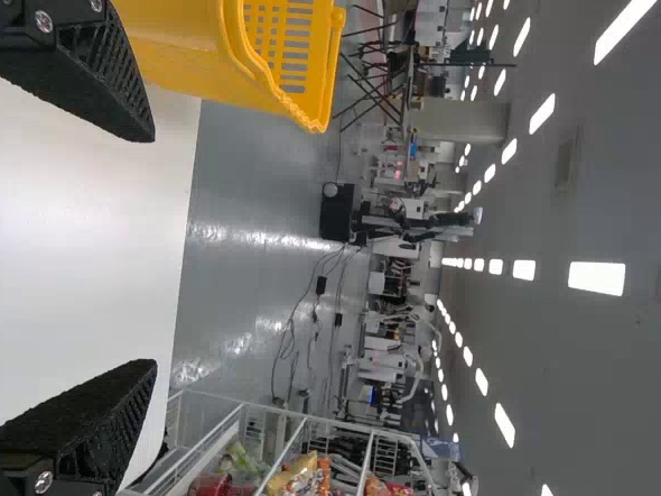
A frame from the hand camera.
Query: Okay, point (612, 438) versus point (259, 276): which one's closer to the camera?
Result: Point (259, 276)
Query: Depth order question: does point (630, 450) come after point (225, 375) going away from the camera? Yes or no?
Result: Yes
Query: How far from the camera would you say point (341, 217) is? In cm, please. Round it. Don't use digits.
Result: Four hundred forty-nine centimetres
